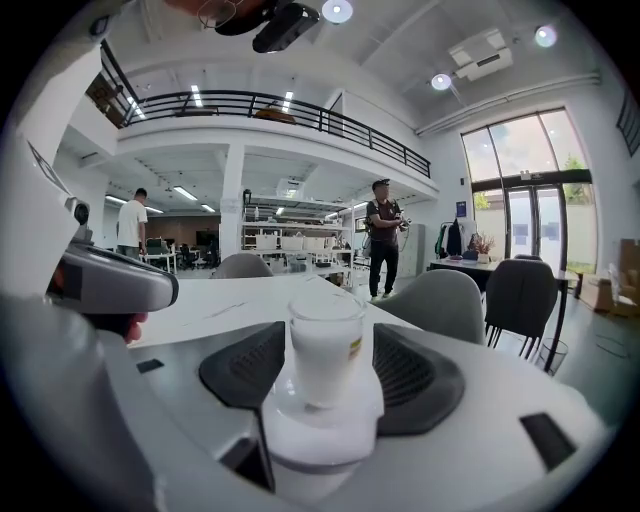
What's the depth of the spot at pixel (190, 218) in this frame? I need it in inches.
235.1 inches.
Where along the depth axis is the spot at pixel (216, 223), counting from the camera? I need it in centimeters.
654.3 centimeters.
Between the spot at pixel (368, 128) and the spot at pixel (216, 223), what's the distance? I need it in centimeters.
749.1 centimeters.
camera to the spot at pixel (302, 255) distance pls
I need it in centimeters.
264.6 centimeters.
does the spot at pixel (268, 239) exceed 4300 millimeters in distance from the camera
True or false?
False.
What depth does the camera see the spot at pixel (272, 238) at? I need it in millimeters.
2367 millimeters.
